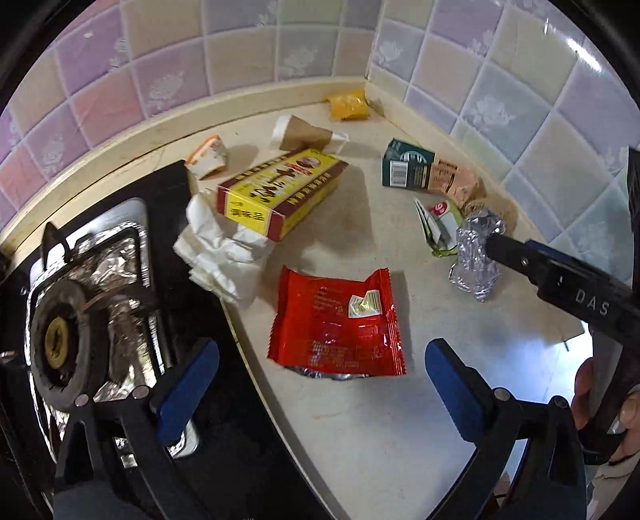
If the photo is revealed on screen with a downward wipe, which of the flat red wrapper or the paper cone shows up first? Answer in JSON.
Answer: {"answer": "the paper cone"}
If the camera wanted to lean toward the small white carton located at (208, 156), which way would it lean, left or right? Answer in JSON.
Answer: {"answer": "left"}
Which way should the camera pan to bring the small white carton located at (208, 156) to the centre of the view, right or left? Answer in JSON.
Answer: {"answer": "left"}
